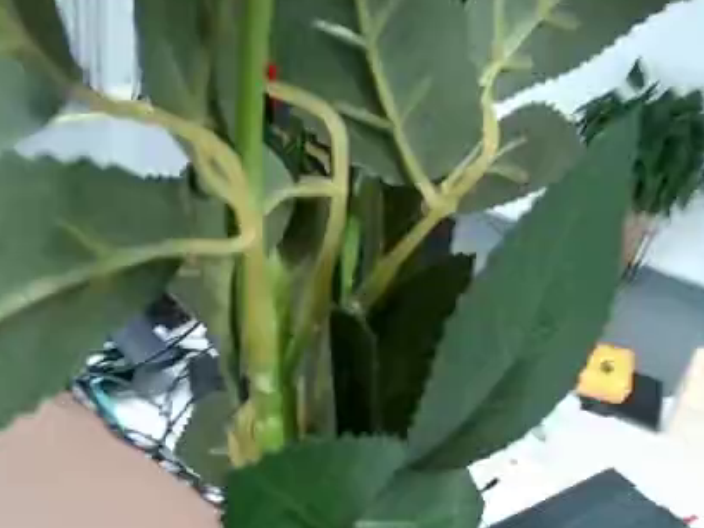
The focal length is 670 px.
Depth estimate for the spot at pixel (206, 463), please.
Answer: Depth: 12.7 cm.
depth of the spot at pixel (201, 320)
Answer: Close to 9.9 cm.
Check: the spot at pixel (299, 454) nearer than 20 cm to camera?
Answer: Yes
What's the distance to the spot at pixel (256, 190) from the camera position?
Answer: 9.1 cm.
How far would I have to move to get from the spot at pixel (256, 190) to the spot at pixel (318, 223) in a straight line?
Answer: That's roughly 1.3 cm.
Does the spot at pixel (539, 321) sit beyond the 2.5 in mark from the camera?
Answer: Yes
